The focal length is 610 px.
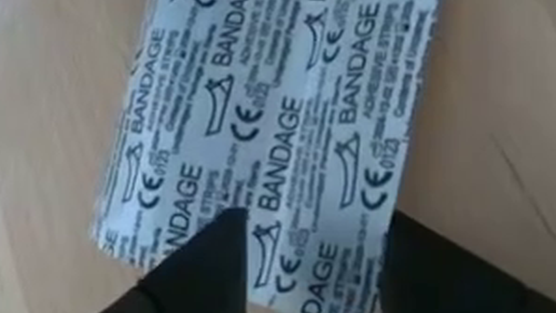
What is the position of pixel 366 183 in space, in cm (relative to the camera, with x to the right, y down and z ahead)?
(1.6, 0.5, 11.3)

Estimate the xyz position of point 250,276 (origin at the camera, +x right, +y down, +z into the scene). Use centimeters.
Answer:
(-0.6, 2.4, 12.3)

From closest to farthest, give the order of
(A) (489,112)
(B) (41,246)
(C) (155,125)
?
(A) (489,112) < (C) (155,125) < (B) (41,246)

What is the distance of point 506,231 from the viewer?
0.107 meters

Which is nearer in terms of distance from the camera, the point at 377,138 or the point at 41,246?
the point at 377,138

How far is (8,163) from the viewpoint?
6.58 inches

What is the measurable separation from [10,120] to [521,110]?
13.3 cm

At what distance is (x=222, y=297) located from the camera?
0.246 ft

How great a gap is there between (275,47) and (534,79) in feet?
0.163

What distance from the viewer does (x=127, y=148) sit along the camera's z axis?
0.134 m

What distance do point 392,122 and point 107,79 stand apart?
0.078 m

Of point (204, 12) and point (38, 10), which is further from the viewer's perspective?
point (38, 10)

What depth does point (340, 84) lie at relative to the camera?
0.382 feet

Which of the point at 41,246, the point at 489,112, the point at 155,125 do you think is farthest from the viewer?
the point at 41,246

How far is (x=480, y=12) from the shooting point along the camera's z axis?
11.2cm

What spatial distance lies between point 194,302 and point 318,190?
0.051m

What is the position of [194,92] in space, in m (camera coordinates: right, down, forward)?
(-0.018, -0.014, 0.129)

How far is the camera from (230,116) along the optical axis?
4.93 inches

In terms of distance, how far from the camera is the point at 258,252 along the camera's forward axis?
0.121 m

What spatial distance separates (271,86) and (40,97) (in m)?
0.076

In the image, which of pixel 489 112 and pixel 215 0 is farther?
pixel 215 0

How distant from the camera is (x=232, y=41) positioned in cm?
12.8

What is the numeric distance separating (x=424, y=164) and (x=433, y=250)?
0.098 feet
